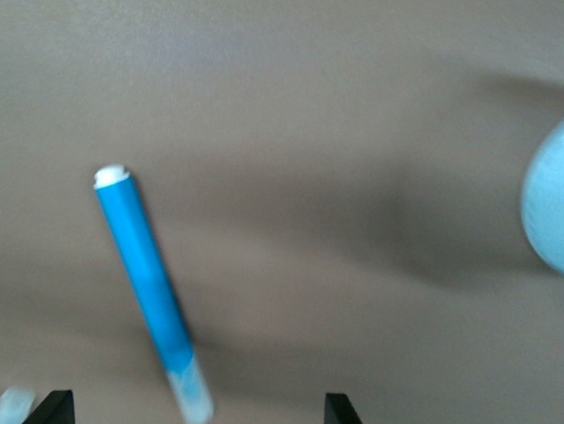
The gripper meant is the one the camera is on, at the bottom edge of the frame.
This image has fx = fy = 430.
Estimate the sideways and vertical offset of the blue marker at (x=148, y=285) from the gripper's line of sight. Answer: 2.7 cm to the left and 3.9 cm up.
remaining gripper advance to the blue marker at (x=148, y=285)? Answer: 3.3 cm.
